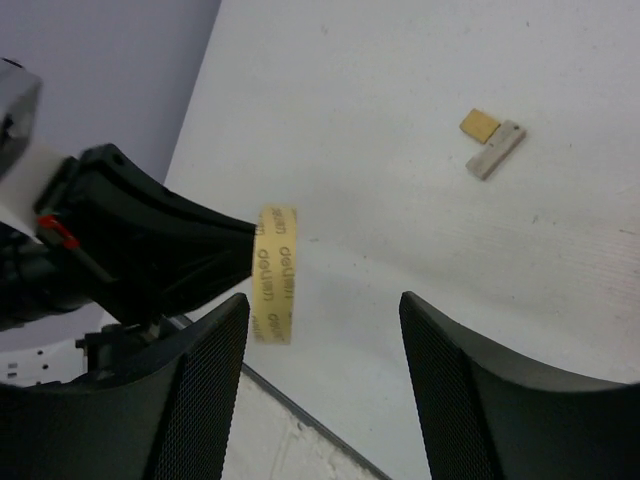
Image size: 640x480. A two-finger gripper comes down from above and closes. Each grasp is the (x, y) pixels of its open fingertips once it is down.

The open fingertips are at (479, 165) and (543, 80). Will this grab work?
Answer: No

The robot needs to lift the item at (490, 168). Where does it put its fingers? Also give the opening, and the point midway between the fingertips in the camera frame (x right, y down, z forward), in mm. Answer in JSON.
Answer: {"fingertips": [[454, 165], [522, 111]], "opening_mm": 73, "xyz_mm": [148, -99, 363]}

